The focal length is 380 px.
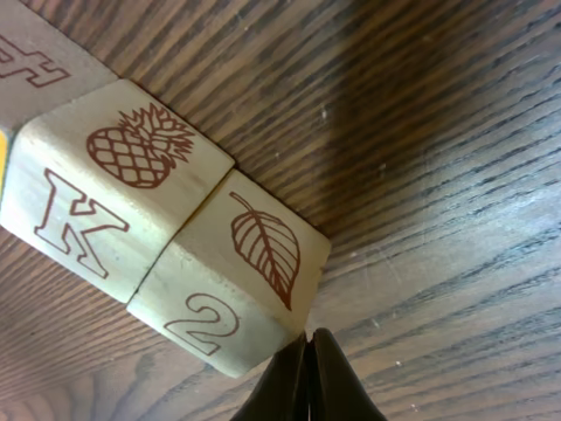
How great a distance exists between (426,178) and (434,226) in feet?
0.04

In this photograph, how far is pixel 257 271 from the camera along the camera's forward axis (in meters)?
0.08

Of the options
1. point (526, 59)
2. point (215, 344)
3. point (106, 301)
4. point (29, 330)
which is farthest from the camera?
point (29, 330)

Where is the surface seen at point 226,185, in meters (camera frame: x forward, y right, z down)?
(0.084, -0.012, -0.006)

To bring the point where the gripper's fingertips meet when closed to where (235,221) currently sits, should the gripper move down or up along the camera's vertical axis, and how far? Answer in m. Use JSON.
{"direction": "up", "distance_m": 0.032}

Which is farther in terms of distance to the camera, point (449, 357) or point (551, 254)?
point (449, 357)

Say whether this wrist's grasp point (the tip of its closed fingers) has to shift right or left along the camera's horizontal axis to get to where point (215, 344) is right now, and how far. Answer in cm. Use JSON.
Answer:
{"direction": "left", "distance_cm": 2.0}

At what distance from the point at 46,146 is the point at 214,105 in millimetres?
32

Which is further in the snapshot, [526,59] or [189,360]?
[189,360]

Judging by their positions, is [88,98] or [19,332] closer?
[88,98]

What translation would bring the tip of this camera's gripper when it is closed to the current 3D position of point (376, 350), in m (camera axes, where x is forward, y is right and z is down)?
(0.015, 0.022, 0.007)

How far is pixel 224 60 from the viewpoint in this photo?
3.00 inches

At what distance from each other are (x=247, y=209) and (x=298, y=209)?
0.045 feet

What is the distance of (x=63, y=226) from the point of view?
74 millimetres

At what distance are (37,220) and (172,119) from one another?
3.3 cm

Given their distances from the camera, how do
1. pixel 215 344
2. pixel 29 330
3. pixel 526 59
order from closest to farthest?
pixel 526 59 < pixel 215 344 < pixel 29 330

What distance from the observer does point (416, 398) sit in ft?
0.38

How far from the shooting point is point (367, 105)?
72mm

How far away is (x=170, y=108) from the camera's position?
0.283ft

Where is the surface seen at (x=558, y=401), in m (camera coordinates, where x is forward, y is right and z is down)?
(0.099, 0.077, 0.053)

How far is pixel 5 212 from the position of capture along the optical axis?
75 mm

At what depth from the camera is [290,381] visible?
0.217ft

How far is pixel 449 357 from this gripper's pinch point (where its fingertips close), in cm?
4.2

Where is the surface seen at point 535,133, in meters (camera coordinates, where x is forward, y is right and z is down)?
(0.065, 0.046, -0.014)

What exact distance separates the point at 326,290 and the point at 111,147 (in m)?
0.06

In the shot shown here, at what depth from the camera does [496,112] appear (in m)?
0.07
